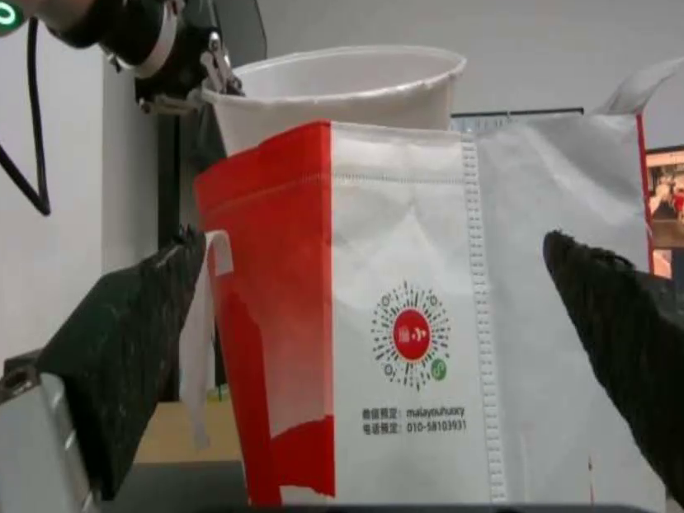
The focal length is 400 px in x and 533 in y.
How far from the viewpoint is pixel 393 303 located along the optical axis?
23.2cm

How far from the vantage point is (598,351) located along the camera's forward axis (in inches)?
3.91

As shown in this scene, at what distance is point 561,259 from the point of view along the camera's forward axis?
0.114m

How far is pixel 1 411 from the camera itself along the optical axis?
65 millimetres

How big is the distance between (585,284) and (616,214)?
0.591ft

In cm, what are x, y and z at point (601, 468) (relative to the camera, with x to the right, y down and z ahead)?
(15.0, 9.2, 23.3)

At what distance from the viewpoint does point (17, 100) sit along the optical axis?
85.4 centimetres

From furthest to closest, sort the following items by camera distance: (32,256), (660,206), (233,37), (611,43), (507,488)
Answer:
(611,43), (660,206), (233,37), (32,256), (507,488)

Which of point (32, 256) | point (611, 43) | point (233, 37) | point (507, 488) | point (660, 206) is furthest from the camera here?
point (611, 43)

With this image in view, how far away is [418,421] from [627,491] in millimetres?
128

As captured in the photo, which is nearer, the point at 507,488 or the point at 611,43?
the point at 507,488

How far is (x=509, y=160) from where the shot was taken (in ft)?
0.828

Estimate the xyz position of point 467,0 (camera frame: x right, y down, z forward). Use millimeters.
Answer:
(678, -1041, 2130)

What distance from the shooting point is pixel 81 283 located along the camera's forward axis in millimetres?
858

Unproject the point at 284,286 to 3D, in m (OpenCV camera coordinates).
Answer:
(-0.035, 0.013, 0.244)

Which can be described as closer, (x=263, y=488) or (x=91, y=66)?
(x=263, y=488)

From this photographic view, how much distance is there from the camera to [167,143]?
0.992 m

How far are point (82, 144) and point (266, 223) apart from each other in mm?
815

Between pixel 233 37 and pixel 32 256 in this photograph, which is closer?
pixel 32 256

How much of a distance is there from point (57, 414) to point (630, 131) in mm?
300

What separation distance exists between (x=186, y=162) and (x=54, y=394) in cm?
107.6

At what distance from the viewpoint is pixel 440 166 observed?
0.255 meters

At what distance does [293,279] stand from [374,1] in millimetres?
2167
